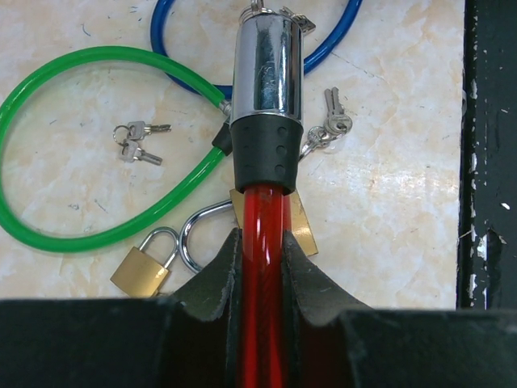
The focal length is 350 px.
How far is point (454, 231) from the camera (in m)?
0.256
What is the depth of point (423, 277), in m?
0.250
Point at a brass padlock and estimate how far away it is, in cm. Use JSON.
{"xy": [140, 275], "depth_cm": 26.4}
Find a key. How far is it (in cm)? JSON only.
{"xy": [132, 153], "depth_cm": 30.2}
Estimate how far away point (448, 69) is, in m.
0.293
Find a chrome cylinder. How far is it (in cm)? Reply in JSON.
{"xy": [268, 60], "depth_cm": 11.4}
